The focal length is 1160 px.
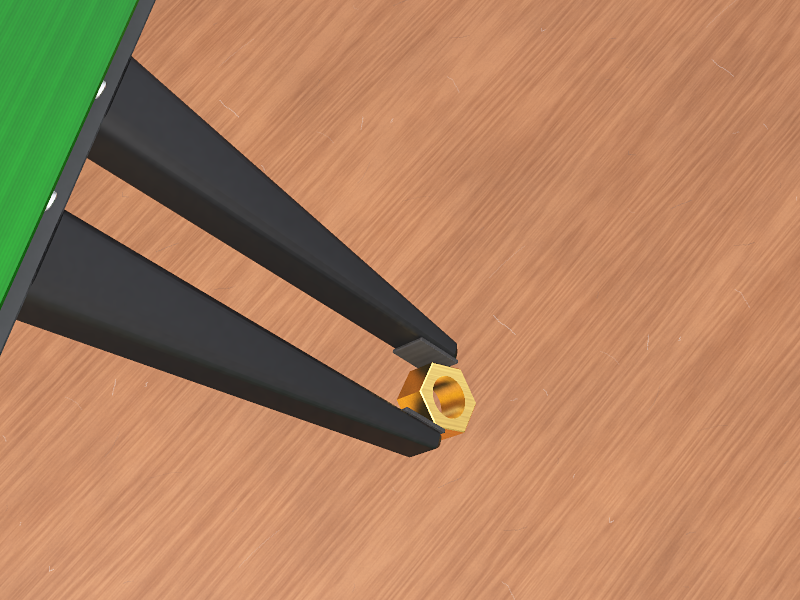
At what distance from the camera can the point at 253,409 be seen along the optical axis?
20.42 inches

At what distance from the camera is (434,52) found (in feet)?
1.879

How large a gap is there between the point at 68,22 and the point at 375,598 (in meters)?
0.301

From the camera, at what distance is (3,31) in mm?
258

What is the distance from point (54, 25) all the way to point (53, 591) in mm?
303

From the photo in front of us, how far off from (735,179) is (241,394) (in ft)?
1.093

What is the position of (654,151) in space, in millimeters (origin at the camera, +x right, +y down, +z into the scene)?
(122, -71, 555)

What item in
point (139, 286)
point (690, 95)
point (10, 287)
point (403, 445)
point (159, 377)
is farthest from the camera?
point (690, 95)

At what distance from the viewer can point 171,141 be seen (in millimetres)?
290

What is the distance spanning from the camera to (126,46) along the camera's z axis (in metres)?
0.291

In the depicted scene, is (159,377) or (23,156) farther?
(159,377)

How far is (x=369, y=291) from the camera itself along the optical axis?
322 mm

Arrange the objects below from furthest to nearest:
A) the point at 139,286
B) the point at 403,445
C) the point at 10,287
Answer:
1. the point at 403,445
2. the point at 139,286
3. the point at 10,287

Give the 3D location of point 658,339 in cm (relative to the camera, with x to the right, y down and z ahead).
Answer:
(11.7, 1.8, 52.6)

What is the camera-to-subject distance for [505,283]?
53.5cm

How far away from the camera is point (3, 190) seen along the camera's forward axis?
0.245 m

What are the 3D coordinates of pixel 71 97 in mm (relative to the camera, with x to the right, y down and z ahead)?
(-75, -46, 264)

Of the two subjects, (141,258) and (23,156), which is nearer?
(23,156)

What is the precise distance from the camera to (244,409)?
0.519 m

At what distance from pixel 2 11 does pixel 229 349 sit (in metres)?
0.093

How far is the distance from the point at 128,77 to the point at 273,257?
6.0 cm

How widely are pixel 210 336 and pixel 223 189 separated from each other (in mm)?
41

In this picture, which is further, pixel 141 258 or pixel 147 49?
pixel 147 49
